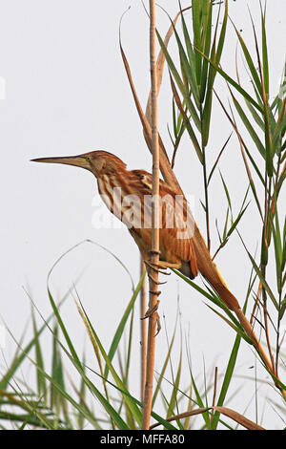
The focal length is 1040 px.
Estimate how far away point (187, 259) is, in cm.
131.6
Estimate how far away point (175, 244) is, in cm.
130.1
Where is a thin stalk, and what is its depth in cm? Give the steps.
Pixel: (142, 326)
Endpoints: (142, 259), (142, 400)
Apparent size = 400 - 259 = 141 px
Real size ~ 16.5 cm
Depth = focal length * real size / apparent size = 1040 * 16.5 / 141 = 121.7 cm
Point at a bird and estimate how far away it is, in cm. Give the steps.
Pixel: (138, 209)
Endpoints: (81, 154), (197, 270)
Apparent size = sqrt((197 - 81)**2 + (270 - 154)**2) = 164 px
Real size ~ 20.3 cm
Depth = focal length * real size / apparent size = 1040 * 20.3 / 164 = 128.7 cm
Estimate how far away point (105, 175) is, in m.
1.290
